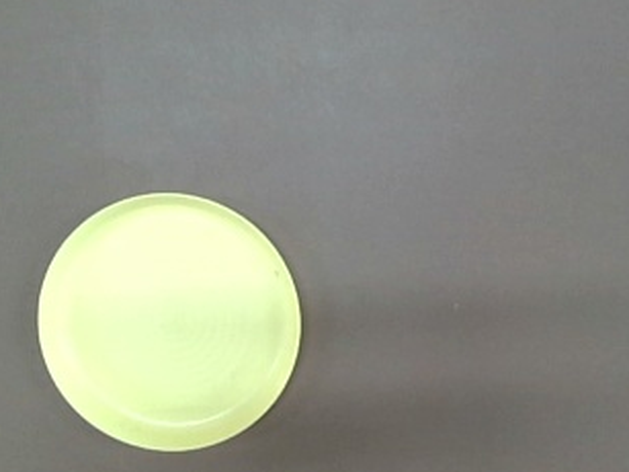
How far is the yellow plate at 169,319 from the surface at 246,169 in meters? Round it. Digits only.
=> 0.12
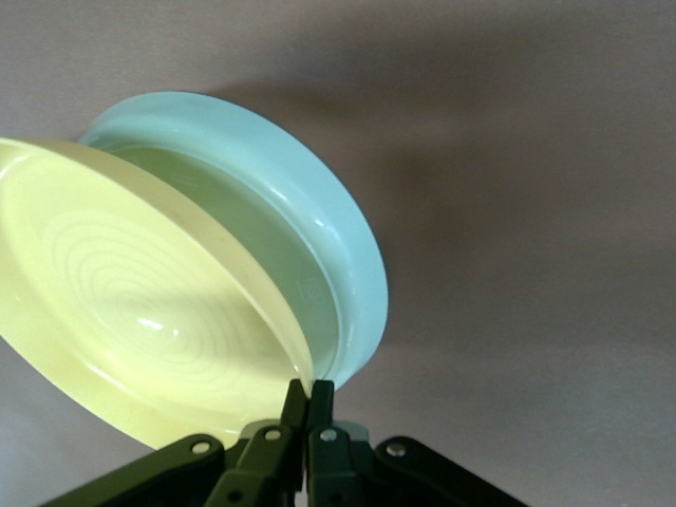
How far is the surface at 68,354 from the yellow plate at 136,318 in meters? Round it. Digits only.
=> 0.05
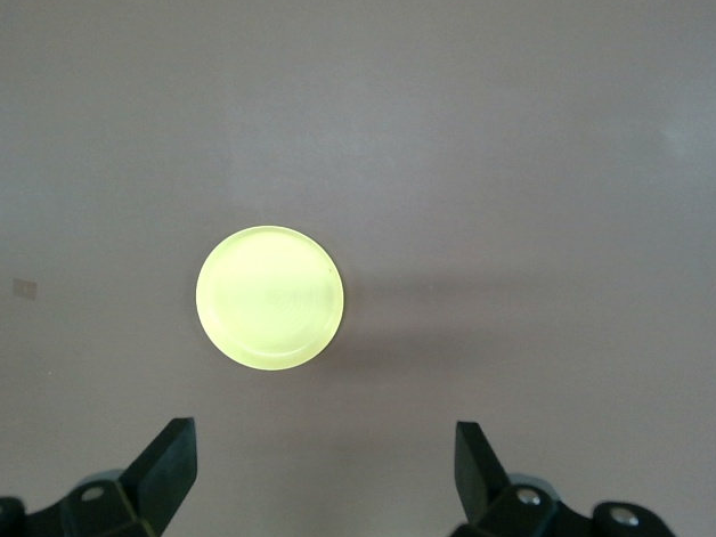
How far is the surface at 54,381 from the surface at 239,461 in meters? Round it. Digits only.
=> 0.27
